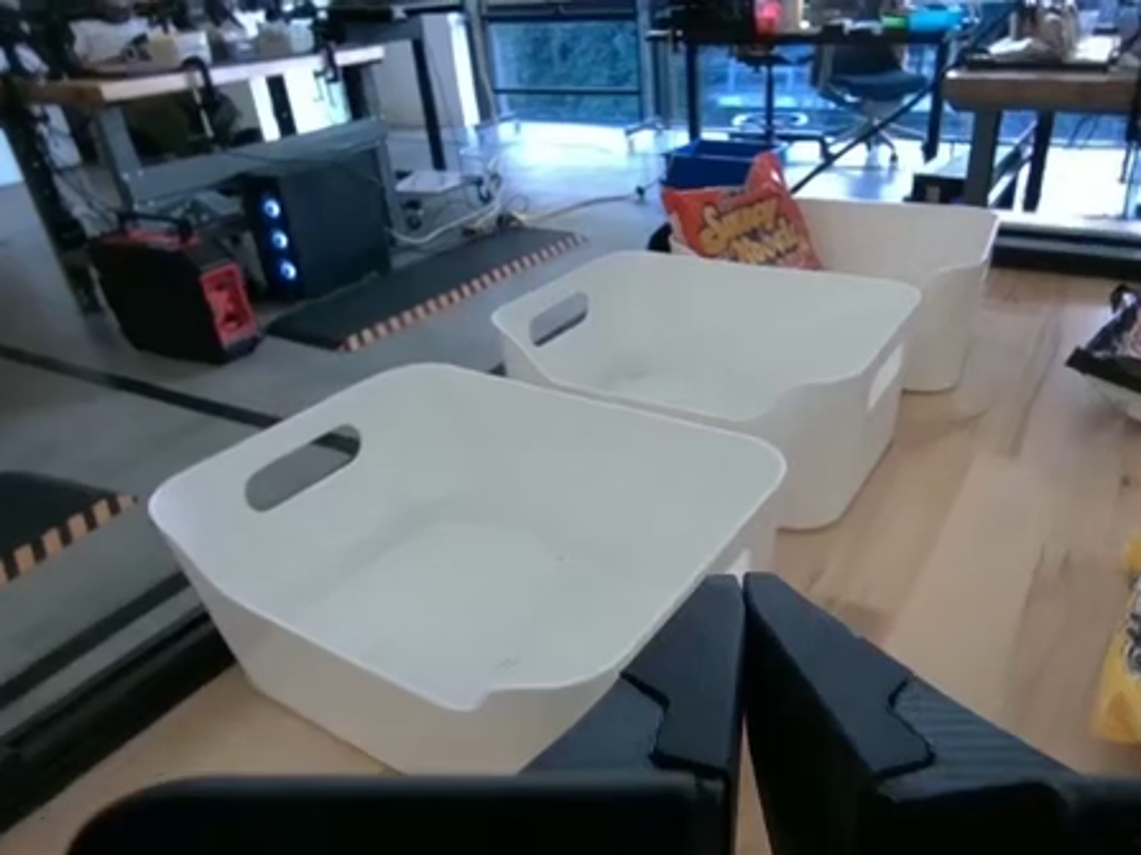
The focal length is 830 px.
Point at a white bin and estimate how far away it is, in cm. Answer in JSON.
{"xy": [440, 598], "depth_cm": 34.8}
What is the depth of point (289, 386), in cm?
253.5
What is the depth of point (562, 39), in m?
4.63
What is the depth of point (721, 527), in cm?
31.7
